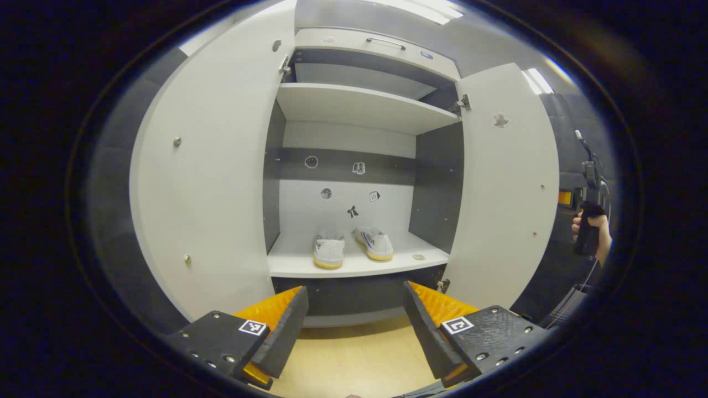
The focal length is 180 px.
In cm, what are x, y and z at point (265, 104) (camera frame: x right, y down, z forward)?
(-17.6, -21.9, 26.7)

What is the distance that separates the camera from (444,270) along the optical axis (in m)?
0.484

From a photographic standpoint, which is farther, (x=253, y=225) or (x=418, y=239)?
(x=418, y=239)

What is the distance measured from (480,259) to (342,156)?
0.610 meters

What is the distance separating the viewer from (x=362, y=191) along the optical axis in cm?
70.1

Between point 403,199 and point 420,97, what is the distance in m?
0.517

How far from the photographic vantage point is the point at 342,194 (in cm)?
68.4

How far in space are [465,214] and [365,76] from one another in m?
0.608

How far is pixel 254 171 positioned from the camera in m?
0.287

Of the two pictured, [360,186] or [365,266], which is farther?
[360,186]

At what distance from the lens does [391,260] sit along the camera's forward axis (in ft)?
1.567

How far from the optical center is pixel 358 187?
694 millimetres

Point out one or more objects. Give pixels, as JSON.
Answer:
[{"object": "light wooden floor", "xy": [359, 359]}, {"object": "handle", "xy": [384, 42]}]

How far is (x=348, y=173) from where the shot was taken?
676 millimetres

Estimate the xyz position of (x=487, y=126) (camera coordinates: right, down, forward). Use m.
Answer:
(0.336, -0.214, 0.314)

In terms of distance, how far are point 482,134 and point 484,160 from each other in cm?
8.1

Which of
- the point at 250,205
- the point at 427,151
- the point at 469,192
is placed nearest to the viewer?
the point at 250,205

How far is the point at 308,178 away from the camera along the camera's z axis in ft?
2.110
